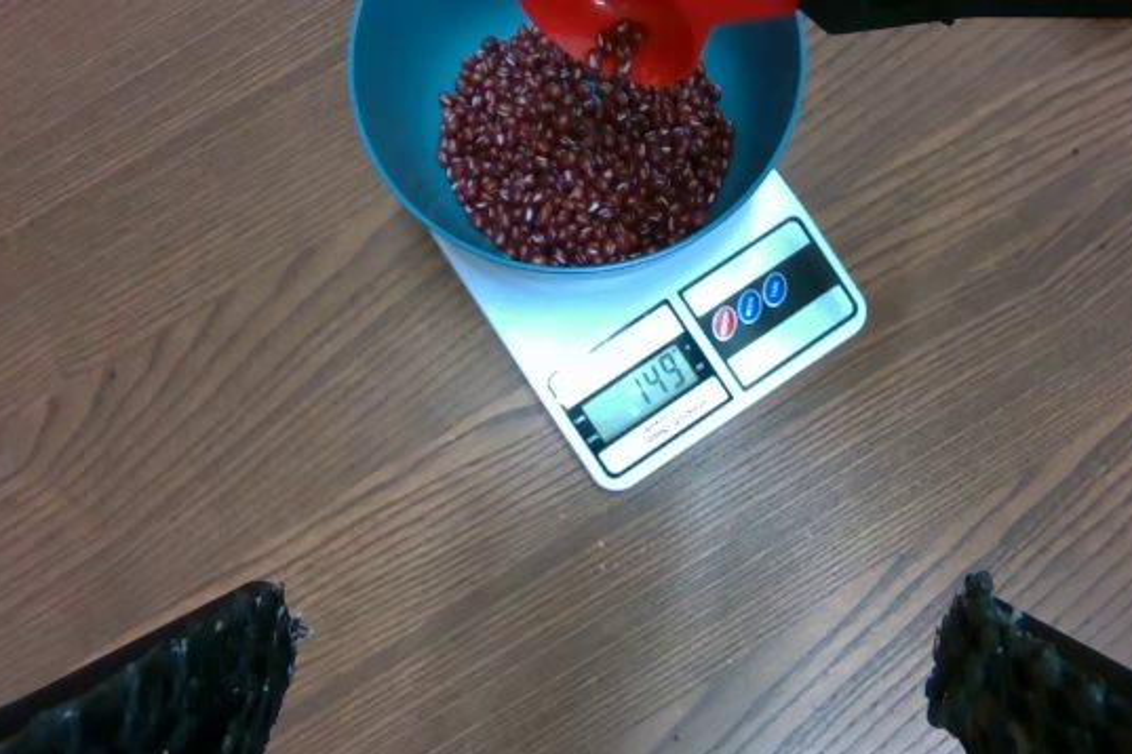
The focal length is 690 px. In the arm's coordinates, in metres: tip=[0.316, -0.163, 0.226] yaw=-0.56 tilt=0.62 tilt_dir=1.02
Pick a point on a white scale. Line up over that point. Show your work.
White scale: pixel (793, 340)
Spot straight below the gripper: (628, 534)
Offset right in the picture ≈ 0.076 m
Offset up in the picture ≈ 0.089 m
Picture right, in the arm's axes = (cos(yaw), sin(yaw)) = (cos(-0.56), sin(-0.56)) = (0.847, -0.531)
Picture up, in the arm's axes = (-sin(yaw), cos(yaw)) = (0.531, 0.847)
Move = offset right × picture right + offset up × picture up = 0.076 × (0.847, -0.531) + 0.089 × (0.531, 0.847) = (0.112, 0.035) m
Target = tip + move = (0.316, -0.163) + (0.112, 0.035) = (0.428, -0.128) m
Length of the move = √(0.112² + 0.035²) = 0.117 m
Lined up before the move (within 0.02 m)? 0.117 ≥ 0.02, so no
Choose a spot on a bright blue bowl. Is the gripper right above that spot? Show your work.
Bright blue bowl: pixel (403, 148)
Spot straight below the gripper: (628, 534)
Offset right in the picture ≈ -0.090 m
Offset up in the picture ≈ 0.153 m
Picture right, in the arm's axes = (cos(yaw), sin(yaw)) = (cos(-0.56), sin(-0.56)) = (0.847, -0.531)
Picture up, in the arm's axes = (-sin(yaw), cos(yaw)) = (0.531, 0.847)
Move = offset right × picture right + offset up × picture up = -0.090 × (0.847, -0.531) + 0.153 × (0.531, 0.847) = (0.005, 0.177) m
Target = tip + move = (0.316, -0.163) + (0.005, 0.177) = (0.321, 0.014) m
Length of the move = √(0.005² + 0.177²) = 0.177 m
Lined up (within 0.02 m)? 0.177 ≥ 0.02, so no
